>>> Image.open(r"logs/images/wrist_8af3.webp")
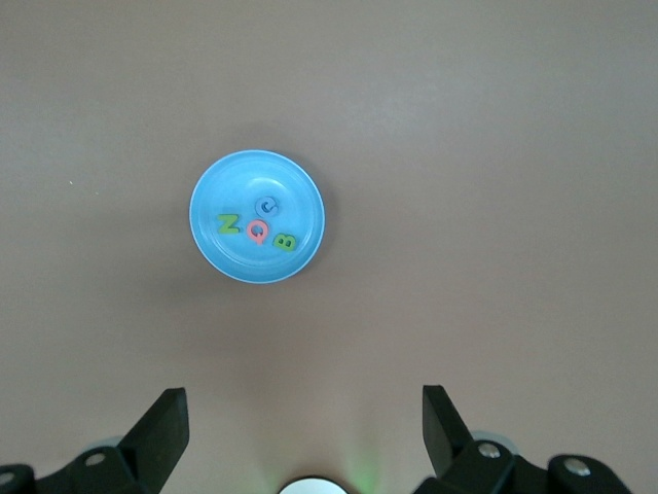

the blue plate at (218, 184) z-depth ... 0.587 m
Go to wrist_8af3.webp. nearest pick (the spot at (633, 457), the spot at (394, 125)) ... the spot at (394, 125)
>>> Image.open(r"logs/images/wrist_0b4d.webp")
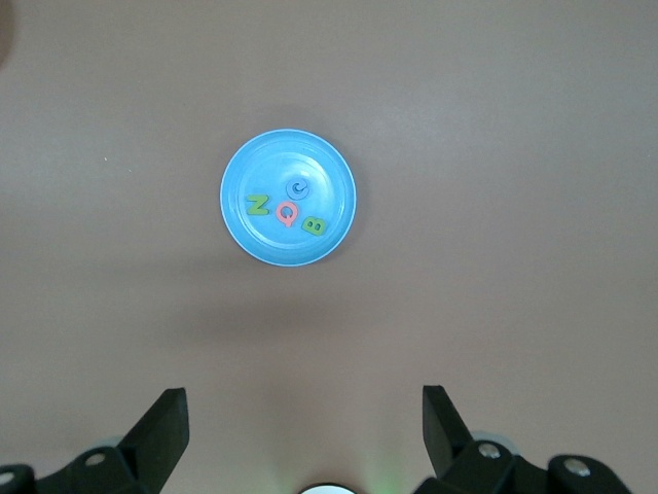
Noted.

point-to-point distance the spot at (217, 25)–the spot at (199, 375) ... 0.540 m
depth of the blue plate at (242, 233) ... 0.596 m
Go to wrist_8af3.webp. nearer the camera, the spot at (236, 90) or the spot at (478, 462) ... the spot at (478, 462)
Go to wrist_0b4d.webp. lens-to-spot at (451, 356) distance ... 0.634 m
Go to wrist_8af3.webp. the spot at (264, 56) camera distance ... 0.553 m
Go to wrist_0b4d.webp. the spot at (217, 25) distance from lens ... 0.566 m
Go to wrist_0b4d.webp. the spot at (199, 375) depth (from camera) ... 0.656 m
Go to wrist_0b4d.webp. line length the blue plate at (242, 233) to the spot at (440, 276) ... 0.310 m
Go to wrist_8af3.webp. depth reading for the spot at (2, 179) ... 0.595 m
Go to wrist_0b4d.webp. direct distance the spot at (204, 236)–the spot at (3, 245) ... 0.329 m
